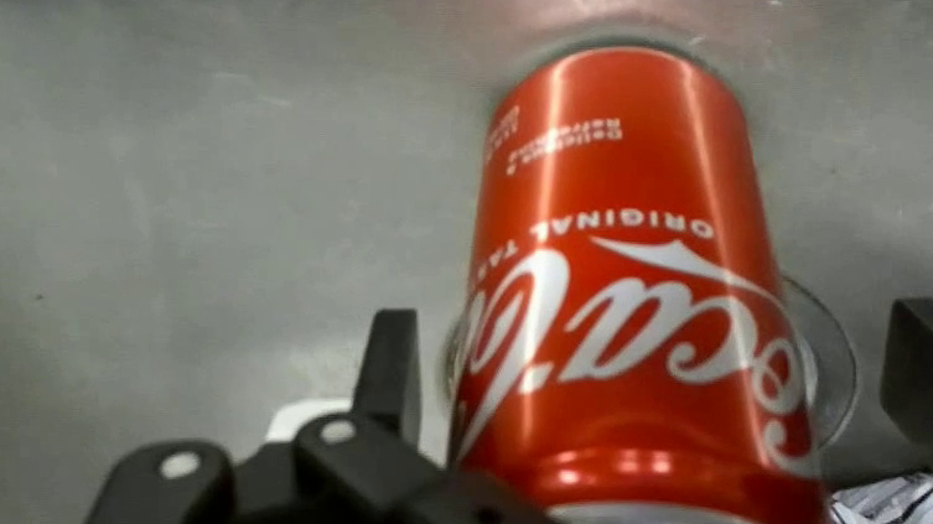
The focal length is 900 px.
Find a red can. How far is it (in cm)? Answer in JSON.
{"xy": [627, 356], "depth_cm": 12.6}
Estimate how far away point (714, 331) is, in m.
0.130
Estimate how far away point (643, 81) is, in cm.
17.0
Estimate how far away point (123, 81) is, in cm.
19.3
